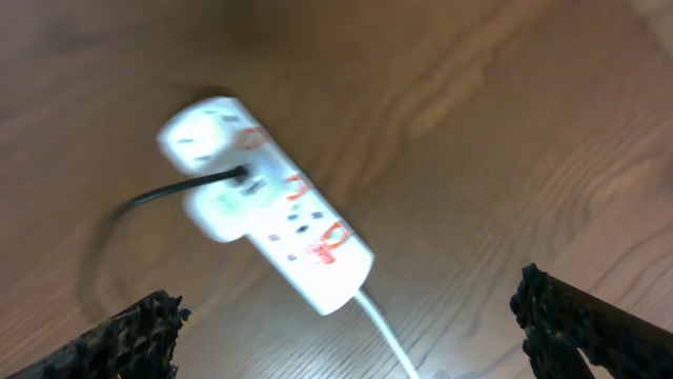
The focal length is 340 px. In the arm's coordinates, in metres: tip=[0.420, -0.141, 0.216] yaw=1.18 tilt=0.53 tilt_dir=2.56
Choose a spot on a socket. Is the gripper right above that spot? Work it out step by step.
Socket: at (271, 208)
Where the gripper would land: (309, 250)
Offset right in the picture ≈ -0.031 m
Offset up in the picture ≈ 0.035 m
Picture right, in the arm's axes = (cos(yaw), sin(yaw)) = (cos(1.18), sin(1.18)) = (0.381, 0.925)
Picture up, in the arm's axes = (-sin(yaw), cos(yaw)) = (-0.925, 0.381)
Move = offset right × picture right + offset up × picture up = -0.031 × (0.381, 0.925) + 0.035 × (-0.925, 0.381) = (-0.044, -0.015) m
New position = tip + move = (0.420, -0.141) + (-0.044, -0.015) = (0.376, -0.156) m
Distance to move = √((-0.044)² + (-0.015)²) = 0.046 m
Lined up (within 0.02 m)? 0.046 ≥ 0.02, so no
